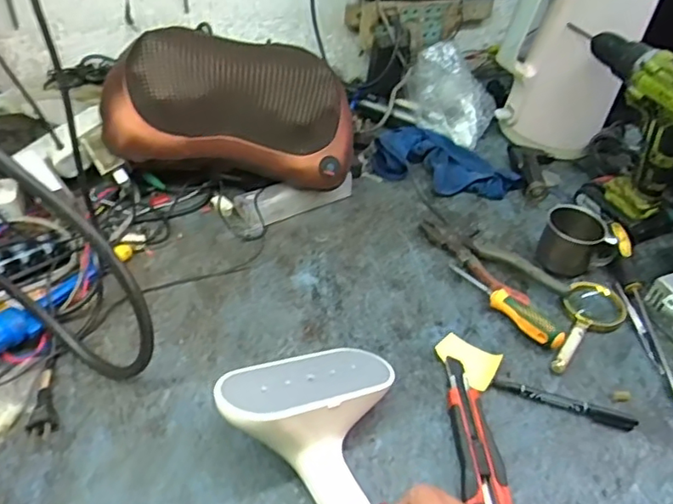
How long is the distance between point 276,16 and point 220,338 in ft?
1.713

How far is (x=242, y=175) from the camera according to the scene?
77.2cm

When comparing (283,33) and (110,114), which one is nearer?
(110,114)

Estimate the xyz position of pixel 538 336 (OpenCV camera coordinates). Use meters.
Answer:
(0.214, 0.089, 0.620)

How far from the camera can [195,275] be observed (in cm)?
66.8

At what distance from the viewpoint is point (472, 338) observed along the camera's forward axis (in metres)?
0.633

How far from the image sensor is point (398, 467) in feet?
1.696

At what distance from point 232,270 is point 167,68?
0.789 ft

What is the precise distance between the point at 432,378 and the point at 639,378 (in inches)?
8.69

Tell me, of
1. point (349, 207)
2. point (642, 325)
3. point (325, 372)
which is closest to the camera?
point (325, 372)

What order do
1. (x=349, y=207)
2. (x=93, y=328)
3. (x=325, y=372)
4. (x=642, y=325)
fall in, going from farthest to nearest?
1. (x=349, y=207)
2. (x=642, y=325)
3. (x=93, y=328)
4. (x=325, y=372)

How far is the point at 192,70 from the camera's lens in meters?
0.680

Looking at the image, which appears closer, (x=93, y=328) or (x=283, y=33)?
(x=93, y=328)

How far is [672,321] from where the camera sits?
25.81 inches

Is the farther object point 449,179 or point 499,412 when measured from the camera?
point 449,179

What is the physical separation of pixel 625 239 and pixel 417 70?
1.244 feet

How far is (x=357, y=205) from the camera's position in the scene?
79.3cm

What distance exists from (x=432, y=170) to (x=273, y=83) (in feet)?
0.903

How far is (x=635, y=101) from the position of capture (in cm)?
74.5

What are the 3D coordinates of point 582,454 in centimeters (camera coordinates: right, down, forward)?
(22.8, 18.7, 54.0)

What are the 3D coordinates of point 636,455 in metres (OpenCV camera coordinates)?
(0.279, 0.190, 0.542)

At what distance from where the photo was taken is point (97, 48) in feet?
2.698

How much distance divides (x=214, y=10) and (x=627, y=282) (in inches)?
26.16
